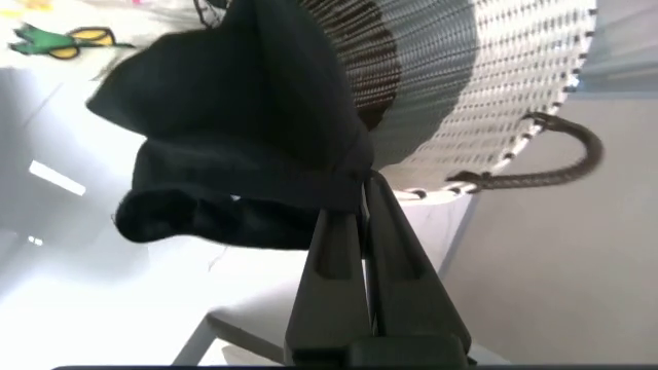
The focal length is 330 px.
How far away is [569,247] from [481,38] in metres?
0.587

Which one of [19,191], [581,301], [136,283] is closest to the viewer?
[19,191]

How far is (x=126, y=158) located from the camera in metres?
0.556

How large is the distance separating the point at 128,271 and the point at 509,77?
0.678 meters

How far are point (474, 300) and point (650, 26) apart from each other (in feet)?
3.331

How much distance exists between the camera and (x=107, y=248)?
556 mm

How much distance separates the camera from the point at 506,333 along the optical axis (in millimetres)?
782

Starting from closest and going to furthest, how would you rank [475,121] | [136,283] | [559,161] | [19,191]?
[475,121] < [19,191] < [136,283] < [559,161]

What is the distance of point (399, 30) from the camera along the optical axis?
23.20 inches

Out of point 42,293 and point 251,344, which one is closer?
point 42,293

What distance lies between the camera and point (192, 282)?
0.636 m

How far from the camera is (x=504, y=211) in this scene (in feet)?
3.095

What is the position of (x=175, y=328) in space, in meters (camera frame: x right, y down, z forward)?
(-0.284, 0.275, 0.630)

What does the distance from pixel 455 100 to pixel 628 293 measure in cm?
59.7

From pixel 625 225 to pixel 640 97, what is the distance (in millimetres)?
395

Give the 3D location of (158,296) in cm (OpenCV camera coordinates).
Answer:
(-30.5, 20.6, 60.8)

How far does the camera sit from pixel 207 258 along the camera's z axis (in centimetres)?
64.4

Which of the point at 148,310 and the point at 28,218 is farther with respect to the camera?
the point at 148,310

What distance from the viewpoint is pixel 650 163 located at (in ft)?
2.553

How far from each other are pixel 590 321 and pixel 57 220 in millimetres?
1030

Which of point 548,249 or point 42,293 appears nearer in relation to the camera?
point 42,293

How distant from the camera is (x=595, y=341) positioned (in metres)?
0.672

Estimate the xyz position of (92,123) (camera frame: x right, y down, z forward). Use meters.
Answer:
(-0.372, -0.097, 0.528)
